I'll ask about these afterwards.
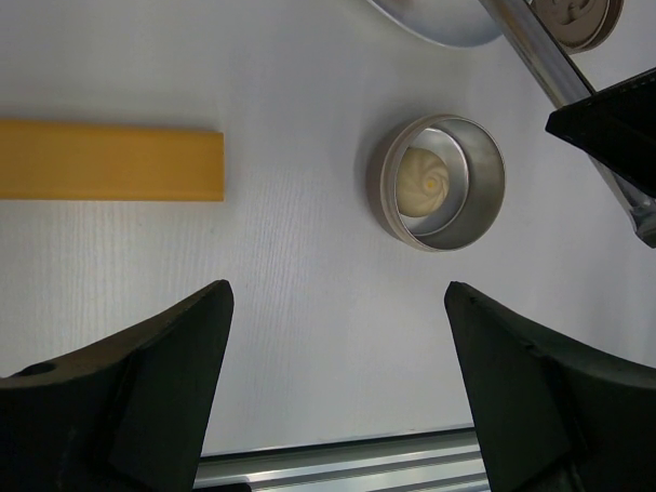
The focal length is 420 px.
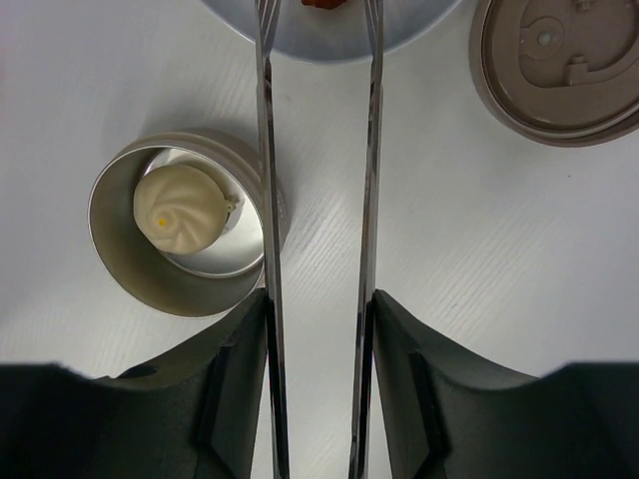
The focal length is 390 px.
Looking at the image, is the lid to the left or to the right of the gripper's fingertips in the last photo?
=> right
